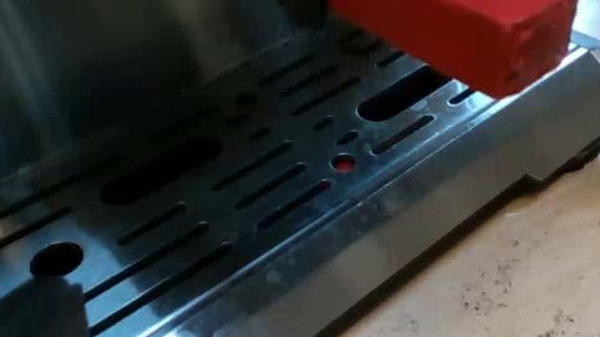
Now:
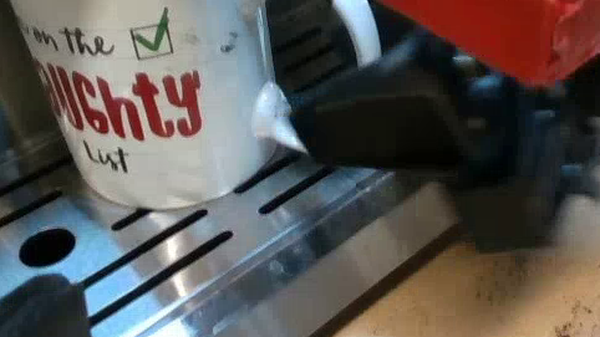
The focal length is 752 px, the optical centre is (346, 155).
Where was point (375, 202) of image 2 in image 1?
[366, 216]
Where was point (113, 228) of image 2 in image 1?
[119, 243]
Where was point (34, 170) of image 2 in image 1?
[46, 187]
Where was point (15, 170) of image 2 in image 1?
[27, 188]
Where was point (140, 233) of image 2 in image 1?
[143, 247]
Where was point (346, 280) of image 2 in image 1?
[340, 290]
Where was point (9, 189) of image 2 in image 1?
[21, 206]
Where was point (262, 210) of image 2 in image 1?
[260, 225]
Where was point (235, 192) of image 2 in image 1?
[236, 207]
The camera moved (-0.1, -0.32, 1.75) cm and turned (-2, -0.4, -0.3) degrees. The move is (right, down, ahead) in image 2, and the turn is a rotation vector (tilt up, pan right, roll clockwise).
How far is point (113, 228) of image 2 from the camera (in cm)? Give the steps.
Same point in image 1: (119, 243)
Lens distortion: small
Without the rotation = (119, 243) rotated by (2, 0.4, 0.3) degrees = (125, 215)
Shift in y = 215 - 228 = -13 px
Pixels from centre = 215 - 155 = 60 px
Depth = (focal length * move down - pixels from centre * move ahead) / shift = (752 * (-0.32) - 60 * 1.75) / (-13) = (-240.64 - 105) / (-13) = -345.64 / (-13) = 26.6 cm
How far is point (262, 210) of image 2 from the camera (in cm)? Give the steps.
Same point in image 1: (260, 225)
Lens distortion: small
Without the rotation = (260, 225) rotated by (2, 0.4, 0.3) degrees = (265, 198)
Shift in y = 198 - 210 = -12 px
Pixels from centre = 198 - 155 = 43 px
Depth = (focal length * move down - pixels from centre * move ahead) / shift = (752 * (-0.32) - 43 * 1.75) / (-12) = (-240.64 - 75.25) / (-12) = -315.89 / (-12) = 26.3 cm
